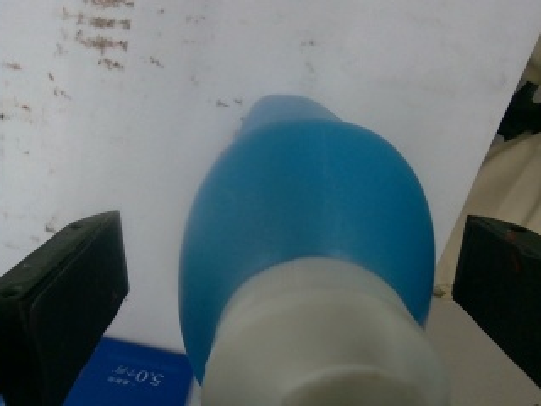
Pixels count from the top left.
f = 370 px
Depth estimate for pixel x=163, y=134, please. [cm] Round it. 22
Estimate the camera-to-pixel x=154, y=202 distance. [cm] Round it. 23
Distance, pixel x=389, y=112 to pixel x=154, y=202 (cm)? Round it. 15
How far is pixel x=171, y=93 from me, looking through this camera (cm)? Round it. 21
